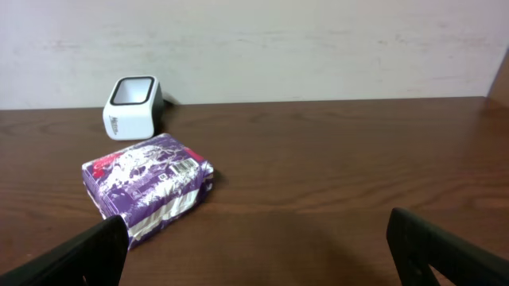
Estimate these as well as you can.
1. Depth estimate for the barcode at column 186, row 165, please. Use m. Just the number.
0.308
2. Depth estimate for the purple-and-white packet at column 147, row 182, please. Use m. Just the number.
0.281
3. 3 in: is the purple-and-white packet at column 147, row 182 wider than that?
yes
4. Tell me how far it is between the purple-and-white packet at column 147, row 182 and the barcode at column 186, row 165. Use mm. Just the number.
48
